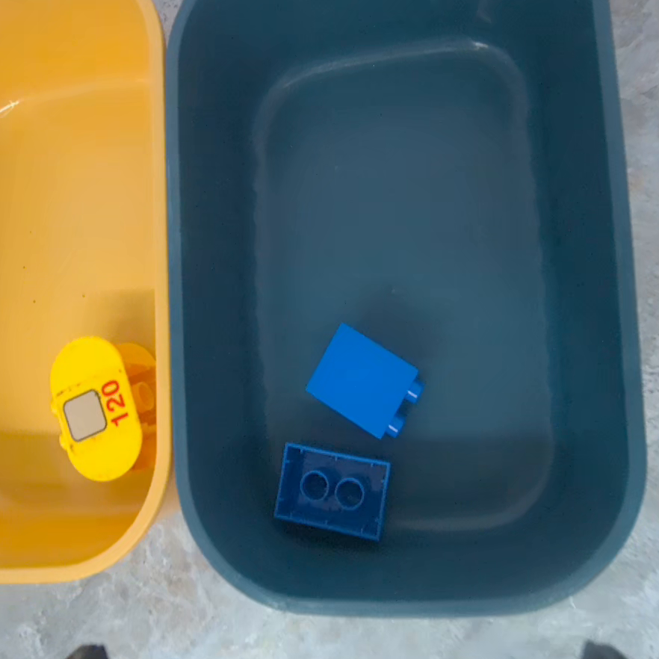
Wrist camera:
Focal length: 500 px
[request] If the arm must approach the rounded yellow lego at pixel <101, 376> from the side without crossing over the blue brick at pixel <320, 500> in the image, should it come from the left or right?
[A] left
[B] right
[reply] A
[request] Suppose I rotate this shot 90° clockwise to make it portrait. Will the blue brick at pixel <320, 500> sit higher or lower in the frame than the rounded yellow lego at pixel <101, 376>?
[A] higher
[B] lower
[reply] B
